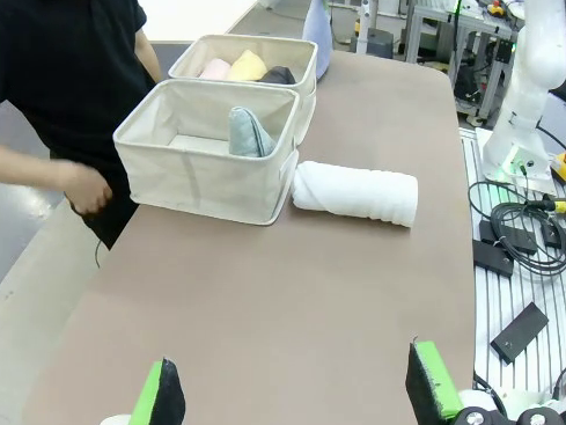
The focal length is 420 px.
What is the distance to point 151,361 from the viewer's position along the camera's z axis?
52.8 cm

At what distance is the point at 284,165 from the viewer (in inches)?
27.68

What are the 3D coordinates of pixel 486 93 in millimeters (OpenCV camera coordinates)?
(1236, -731, 2276)

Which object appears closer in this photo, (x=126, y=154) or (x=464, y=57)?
(x=126, y=154)

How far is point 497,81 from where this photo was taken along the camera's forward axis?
2198 millimetres

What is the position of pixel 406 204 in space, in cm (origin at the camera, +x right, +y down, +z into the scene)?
(20.2, -1.5, 66.7)

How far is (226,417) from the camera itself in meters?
0.48

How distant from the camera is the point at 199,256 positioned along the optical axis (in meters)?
0.66

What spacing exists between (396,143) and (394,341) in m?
0.47

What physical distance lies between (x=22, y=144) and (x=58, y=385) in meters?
2.40

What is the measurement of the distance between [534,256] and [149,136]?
0.88 m

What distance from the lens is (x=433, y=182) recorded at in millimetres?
800

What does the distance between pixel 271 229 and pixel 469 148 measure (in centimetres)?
73.7

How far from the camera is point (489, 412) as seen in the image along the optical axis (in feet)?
0.29

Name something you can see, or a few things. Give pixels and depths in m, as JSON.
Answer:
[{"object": "dark grey roll", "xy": [278, 74], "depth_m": 0.914}]

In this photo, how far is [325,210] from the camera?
70.4cm

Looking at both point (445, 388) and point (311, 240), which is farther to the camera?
point (311, 240)

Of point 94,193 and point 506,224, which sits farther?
point 506,224
